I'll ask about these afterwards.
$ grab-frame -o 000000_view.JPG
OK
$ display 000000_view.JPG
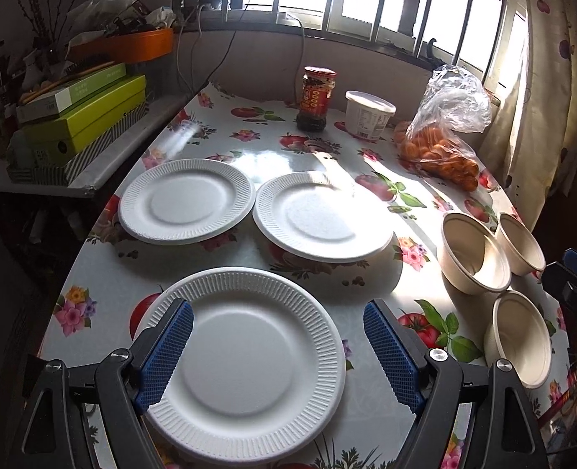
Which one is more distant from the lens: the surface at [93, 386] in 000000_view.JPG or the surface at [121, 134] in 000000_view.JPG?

the surface at [121, 134] in 000000_view.JPG

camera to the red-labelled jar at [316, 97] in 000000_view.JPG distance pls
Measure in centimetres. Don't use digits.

forty-six centimetres

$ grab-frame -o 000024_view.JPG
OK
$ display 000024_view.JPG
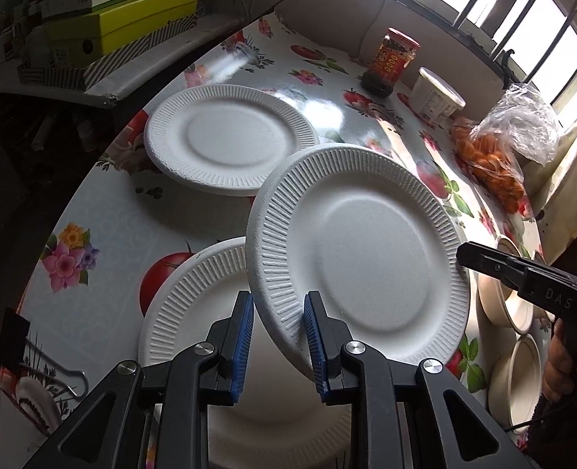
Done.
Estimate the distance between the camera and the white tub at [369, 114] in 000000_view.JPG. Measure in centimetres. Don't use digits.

forty-nine centimetres

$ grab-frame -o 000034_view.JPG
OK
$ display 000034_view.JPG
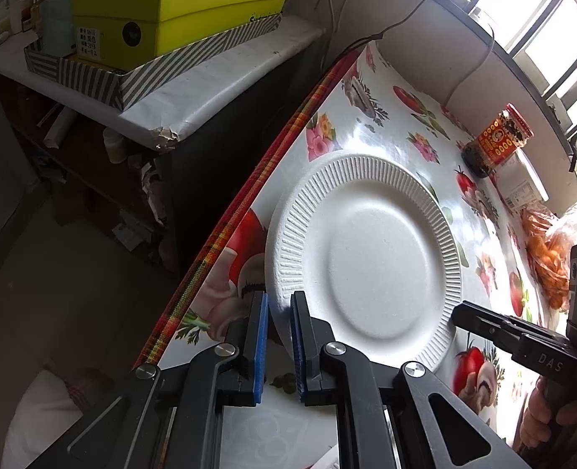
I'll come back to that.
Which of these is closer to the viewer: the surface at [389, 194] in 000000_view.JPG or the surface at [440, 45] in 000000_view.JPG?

the surface at [389, 194] in 000000_view.JPG

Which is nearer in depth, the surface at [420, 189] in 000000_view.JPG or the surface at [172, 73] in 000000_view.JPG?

the surface at [420, 189] in 000000_view.JPG

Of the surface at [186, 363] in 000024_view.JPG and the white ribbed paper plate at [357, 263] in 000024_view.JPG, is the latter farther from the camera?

yes

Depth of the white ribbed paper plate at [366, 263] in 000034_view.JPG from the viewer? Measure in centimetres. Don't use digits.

sixteen centimetres

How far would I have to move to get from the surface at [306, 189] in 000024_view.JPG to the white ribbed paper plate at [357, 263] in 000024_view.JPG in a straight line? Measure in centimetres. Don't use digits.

six centimetres

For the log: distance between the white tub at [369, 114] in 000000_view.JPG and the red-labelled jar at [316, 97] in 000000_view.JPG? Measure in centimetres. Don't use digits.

twelve centimetres

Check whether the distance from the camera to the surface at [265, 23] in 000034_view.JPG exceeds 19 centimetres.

yes

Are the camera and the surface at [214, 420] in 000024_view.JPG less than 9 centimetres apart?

no

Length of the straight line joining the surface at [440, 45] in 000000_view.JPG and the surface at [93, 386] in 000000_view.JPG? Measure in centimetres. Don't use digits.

one hundred one centimetres

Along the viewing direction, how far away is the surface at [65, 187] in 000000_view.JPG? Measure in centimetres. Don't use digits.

thirty-one centimetres

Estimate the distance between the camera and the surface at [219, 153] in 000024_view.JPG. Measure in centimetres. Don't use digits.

twenty-two centimetres

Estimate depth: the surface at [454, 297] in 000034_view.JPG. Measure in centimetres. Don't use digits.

eighteen centimetres

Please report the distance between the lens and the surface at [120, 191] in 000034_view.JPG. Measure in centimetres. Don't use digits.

forty-one centimetres

